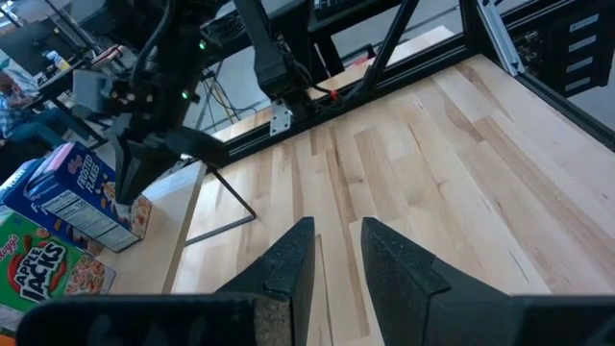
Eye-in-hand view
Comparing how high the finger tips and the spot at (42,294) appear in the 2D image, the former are higher.
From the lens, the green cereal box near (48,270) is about 29.4 cm away.
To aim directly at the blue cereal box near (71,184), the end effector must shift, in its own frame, down.
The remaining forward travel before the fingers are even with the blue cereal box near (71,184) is 21.1 cm.
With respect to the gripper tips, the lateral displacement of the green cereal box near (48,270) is 26.0 cm to the left.
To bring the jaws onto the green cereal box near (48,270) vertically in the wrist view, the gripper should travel 13.0 cm down.
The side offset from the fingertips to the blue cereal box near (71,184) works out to 26.7 cm to the left.
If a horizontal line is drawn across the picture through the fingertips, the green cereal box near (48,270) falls below it.
